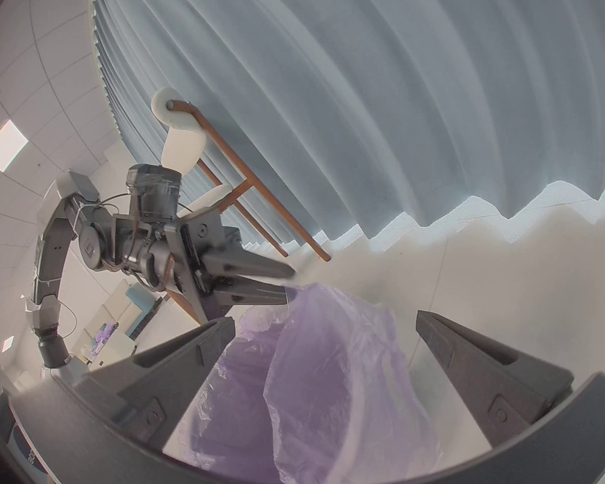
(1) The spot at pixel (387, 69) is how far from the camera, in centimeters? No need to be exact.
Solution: approx. 27 centimeters
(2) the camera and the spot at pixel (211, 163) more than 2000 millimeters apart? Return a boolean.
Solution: false
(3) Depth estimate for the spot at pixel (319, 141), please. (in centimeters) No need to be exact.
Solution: approx. 46 centimeters
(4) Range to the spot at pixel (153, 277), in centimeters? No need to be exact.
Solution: approx. 18 centimeters
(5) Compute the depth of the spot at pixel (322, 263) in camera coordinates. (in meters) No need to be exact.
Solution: approx. 0.73 meters
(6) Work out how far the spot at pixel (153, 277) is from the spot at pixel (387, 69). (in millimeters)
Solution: approx. 488 millimeters
